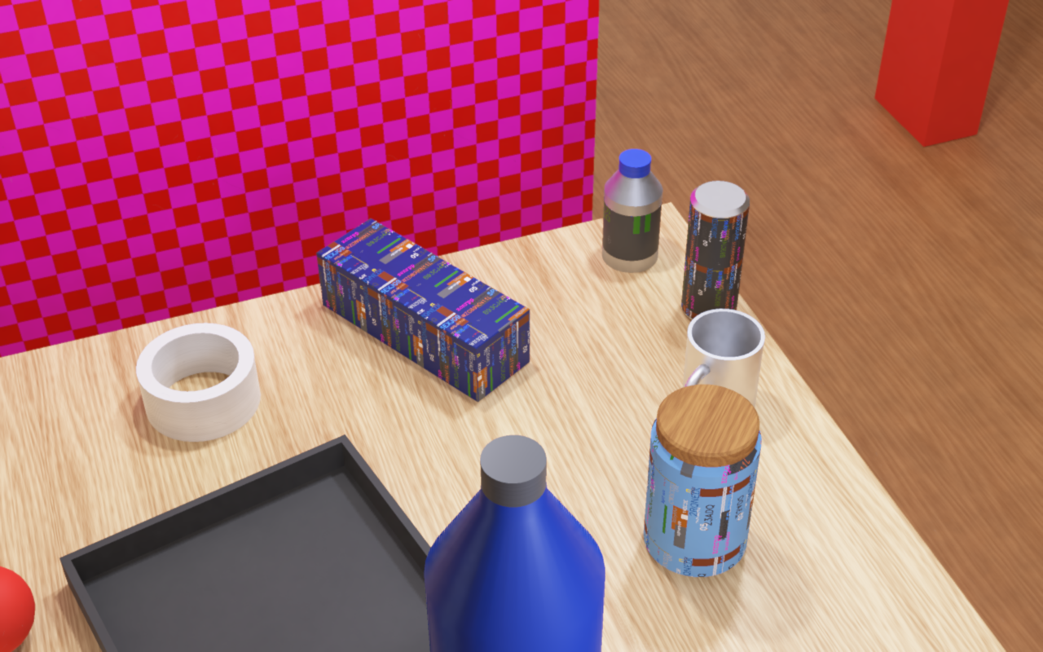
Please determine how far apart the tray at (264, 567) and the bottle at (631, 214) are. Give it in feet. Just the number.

1.6

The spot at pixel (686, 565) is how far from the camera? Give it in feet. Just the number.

3.8

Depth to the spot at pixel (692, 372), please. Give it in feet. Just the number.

4.1

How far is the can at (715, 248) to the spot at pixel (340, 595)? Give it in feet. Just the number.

1.5

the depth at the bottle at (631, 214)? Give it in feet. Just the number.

4.6

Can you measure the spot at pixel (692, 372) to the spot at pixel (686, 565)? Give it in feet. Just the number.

0.6

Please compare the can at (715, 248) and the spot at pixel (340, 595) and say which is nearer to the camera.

spot at pixel (340, 595)

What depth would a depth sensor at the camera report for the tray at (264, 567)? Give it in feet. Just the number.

3.8

